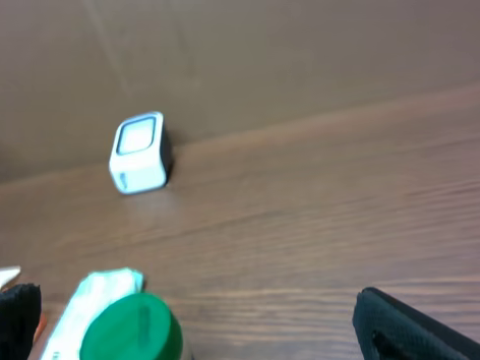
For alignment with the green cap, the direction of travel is left.
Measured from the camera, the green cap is 21.5 centimetres away.
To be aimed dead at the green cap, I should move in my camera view down.
